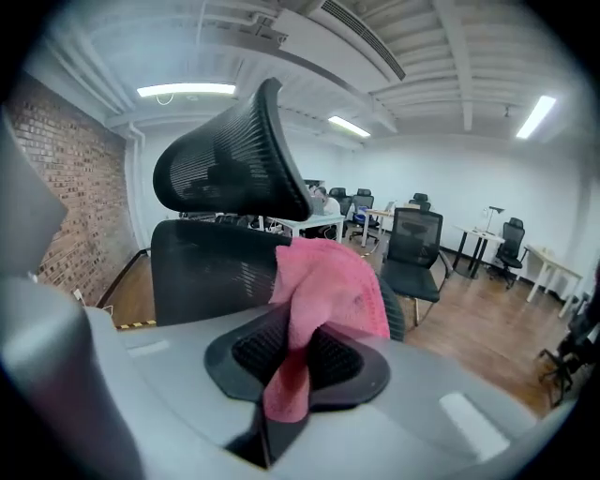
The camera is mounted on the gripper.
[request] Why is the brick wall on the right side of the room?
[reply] The brick wall is on the left.
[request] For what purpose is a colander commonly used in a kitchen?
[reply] Draining water from food.
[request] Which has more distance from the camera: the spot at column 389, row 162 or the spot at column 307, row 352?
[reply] spot at column 389, row 162
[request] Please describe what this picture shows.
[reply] The picture shows a wide-angle view of an office with a wooden-looking floor, in which a pink cloth is draped over part of a black mesh chair in the foreground, with desks and further chairs behind it.
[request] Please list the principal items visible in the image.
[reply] Office chairs, desks, a cloth, ceiling lights, a brick wall.
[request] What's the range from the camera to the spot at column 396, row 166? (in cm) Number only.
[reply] 291.2
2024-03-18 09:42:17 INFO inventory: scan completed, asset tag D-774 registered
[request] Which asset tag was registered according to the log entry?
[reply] D-774
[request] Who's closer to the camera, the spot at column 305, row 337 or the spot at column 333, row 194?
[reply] spot at column 305, row 337
